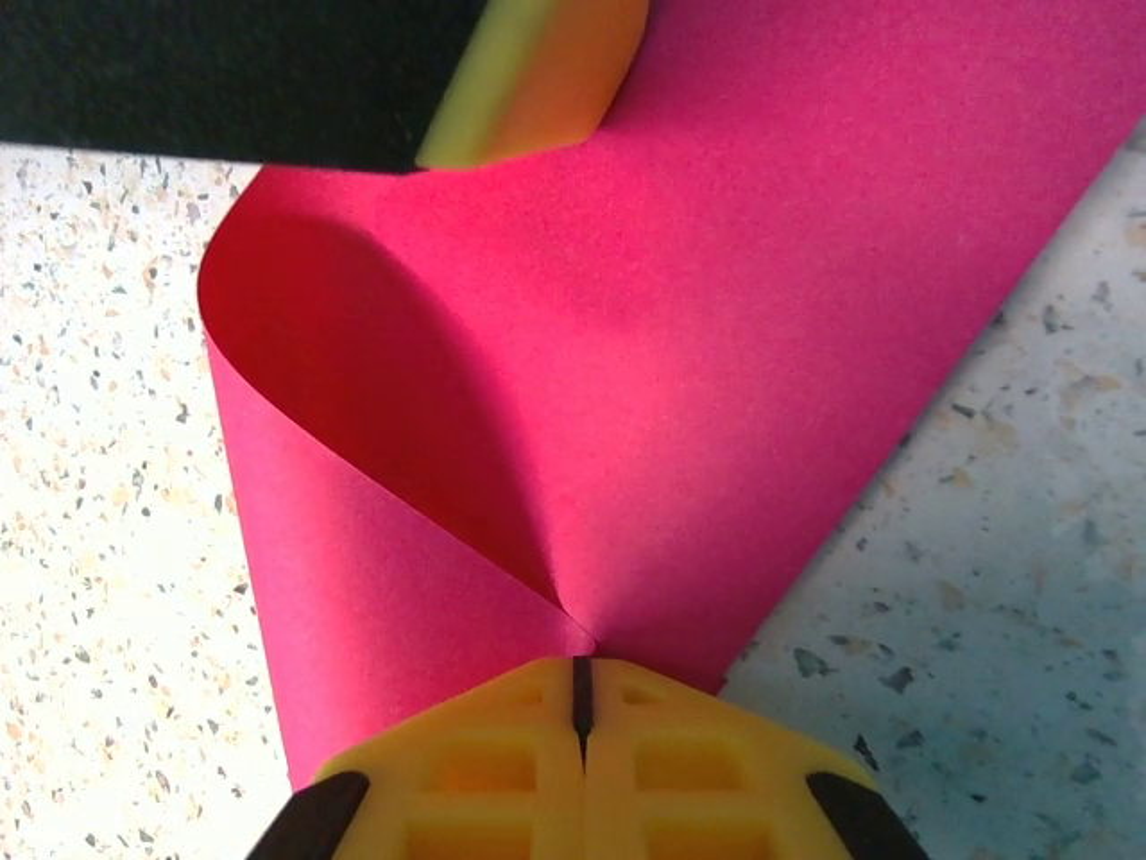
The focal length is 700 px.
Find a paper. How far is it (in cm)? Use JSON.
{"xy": [555, 404], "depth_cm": 9.4}
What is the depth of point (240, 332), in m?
0.11
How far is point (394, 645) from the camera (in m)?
0.10
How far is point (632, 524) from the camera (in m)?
0.09
